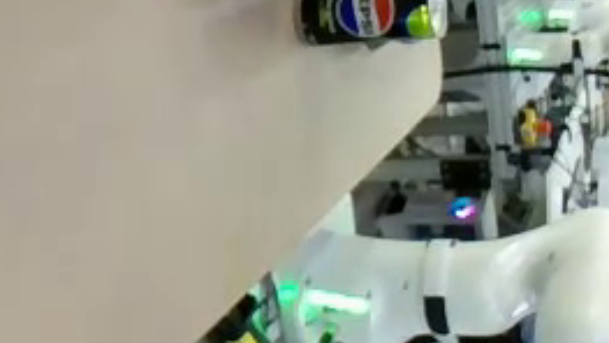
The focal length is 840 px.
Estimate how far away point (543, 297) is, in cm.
87.6
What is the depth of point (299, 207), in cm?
67.8
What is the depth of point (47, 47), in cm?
42.1
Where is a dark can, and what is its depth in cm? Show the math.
Position in the image: (397, 8)
Opposite edges: (299, 12), (447, 5)
Size in the image = √((447 − 299)² + (12 − 5)²) = 148 px
Actual size ≈ 12.2 cm
Distance from the camera = focal length × actual size / size in the image = 840 × 12.2 / 148 = 69.2 cm
